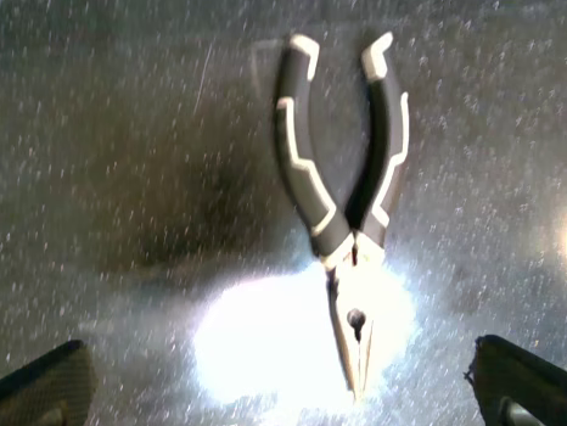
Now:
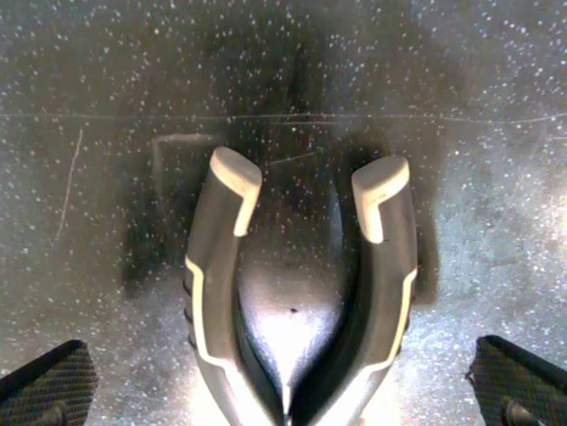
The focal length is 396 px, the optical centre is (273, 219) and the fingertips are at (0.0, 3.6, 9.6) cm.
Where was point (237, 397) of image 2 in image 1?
[318, 193]
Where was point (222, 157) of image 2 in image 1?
[297, 35]
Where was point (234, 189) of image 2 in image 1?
[305, 51]
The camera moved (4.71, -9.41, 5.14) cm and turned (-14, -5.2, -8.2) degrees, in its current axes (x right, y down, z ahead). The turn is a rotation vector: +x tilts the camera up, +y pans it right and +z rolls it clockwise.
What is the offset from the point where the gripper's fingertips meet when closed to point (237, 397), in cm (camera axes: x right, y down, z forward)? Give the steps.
In image 1: (318, 193)
Lens distortion: small
Corrected for the turn = (318, 193) rotated by (14, 5.2, 8.2) degrees = (369, 101)
Disparity in y = 101 - 397 = -296 px
Pixels from centre = 101 - 219 = -118 px
Depth = (focal length * move down - pixels from centre * move ahead) / disparity = (396 * (-9.41) - (-118) * 5.14) / (-296) = (-3726.36 - (-606.52)) / (-296) = -3119.84 / (-296) = 10.5 cm
Right of the camera = (x - centre x) * depth / focal length = (237 - 273) * 10.5 / 396 = -1.0 cm
Down from the camera = (y - centre y) * depth / focal length = (397 - 219) * 10.5 / 396 = 4.7 cm
Offset = (right, down, depth) - fingertips = (-1.0, 4.7, 10.5) - (0.0, 3.6, 9.6) = (-1.0, 1.1, 0.9) cm
Between the fingers? maybe
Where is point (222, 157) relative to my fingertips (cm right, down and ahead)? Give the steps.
In image 1: (297, 35)
Lens distortion: small
Corrected for the turn = (297, 35) rotated by (14, 5.2, 8.2) degrees = (379, -95)
Disparity in y = -95 - 157 = -252 px
Pixels from centre = -95 - 219 = -314 px
Depth = (focal length * move down - pixels from centre * move ahead) / disparity = (396 * (-9.41) - (-314) * 5.14) / (-252) = (-3726.36 - (-1613.96)) / (-252) = -2112.4 / (-252) = 8.4 cm
Right of the camera = (x - centre x) * depth / focal length = (222 - 273) * 8.4 / 396 = -1.1 cm
Down from the camera = (y - centre y) * depth / focal length = (157 - 219) * 8.4 / 396 = -1.3 cm
Offset = (right, down, depth) - fingertips = (-1.1, -1.3, 8.4) - (0.0, 3.6, 9.6) = (-1.1, -4.9, -1.2) cm
Between the fingers? no
